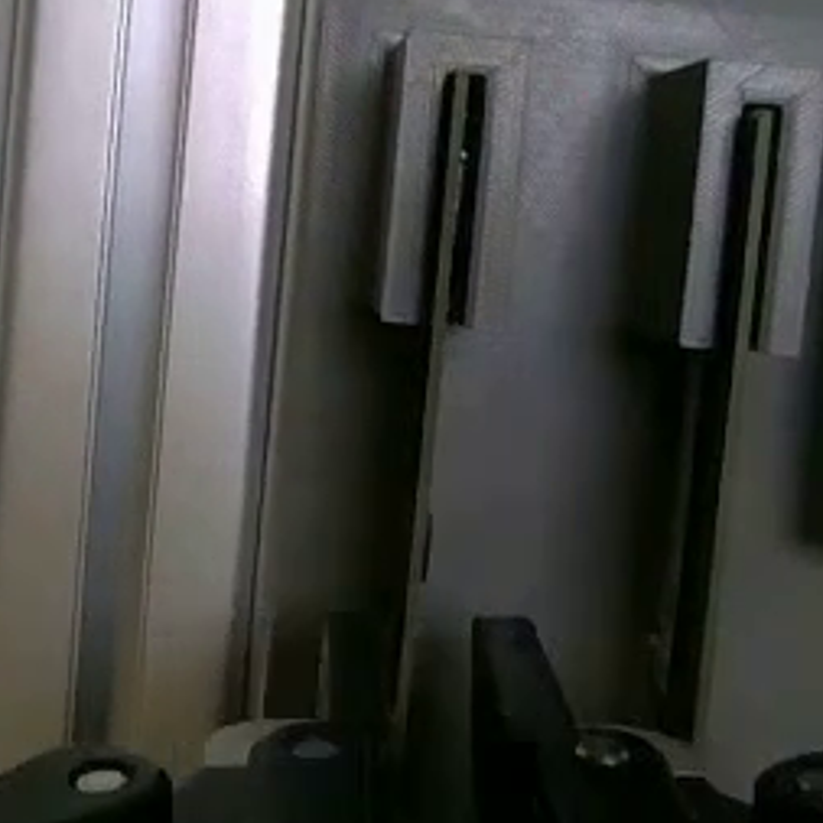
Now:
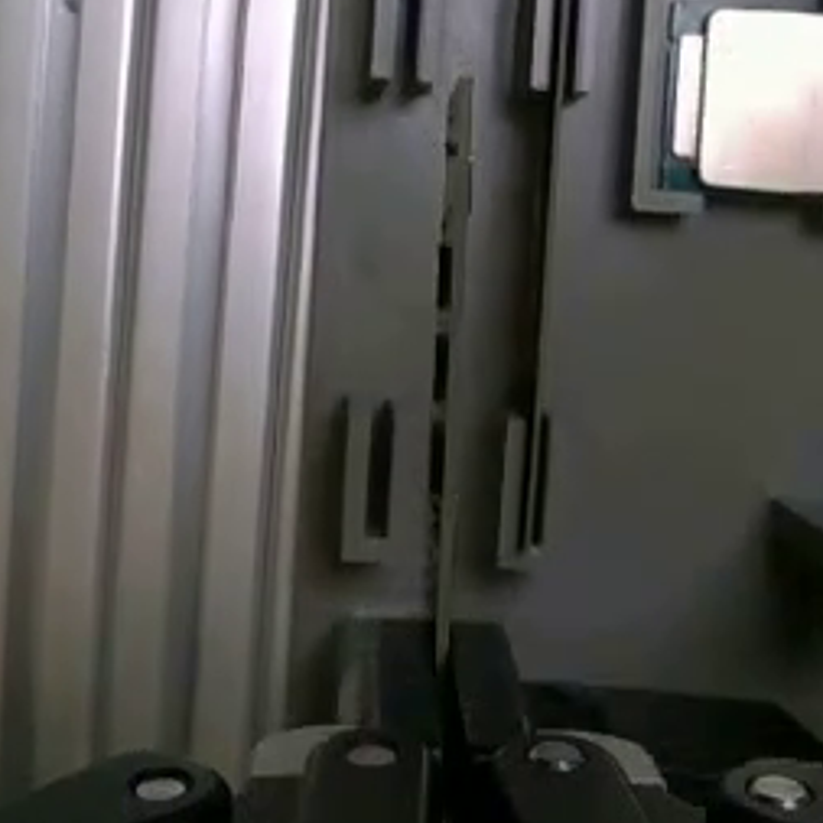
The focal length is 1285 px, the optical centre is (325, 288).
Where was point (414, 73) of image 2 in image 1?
[467, 286]
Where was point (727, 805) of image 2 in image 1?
on the gripper
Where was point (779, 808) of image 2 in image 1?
on the gripper
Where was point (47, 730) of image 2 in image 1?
out of view
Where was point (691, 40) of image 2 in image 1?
out of view
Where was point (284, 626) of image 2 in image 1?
out of view
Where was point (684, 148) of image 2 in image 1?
out of view
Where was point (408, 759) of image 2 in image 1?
on the gripper
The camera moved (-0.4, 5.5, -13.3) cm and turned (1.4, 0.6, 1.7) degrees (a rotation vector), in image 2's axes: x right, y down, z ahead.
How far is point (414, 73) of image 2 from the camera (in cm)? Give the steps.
Same point in image 1: (467, 286)
Lens distortion: small
Corrected for the turn = (467, 286) rotated by (-1.4, -0.6, -1.7) degrees = (454, 313)
Shift in y = 313 − 73 = 240 px
Pixels from centre = 313 − 288 = 25 px
Depth = (focal length × move down − pixels from centre × move ahead) / shift = (1285 × 5.5 − 25 × (-13.3)) / 240 = (7067.5 − (-332.5)) / 240 = 7400 / 240 = 30.8 cm
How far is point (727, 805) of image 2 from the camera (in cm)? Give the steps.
Same point in image 1: it moves with the camera, so can't triangulate
Estimated depth ≈ 10.0 cm
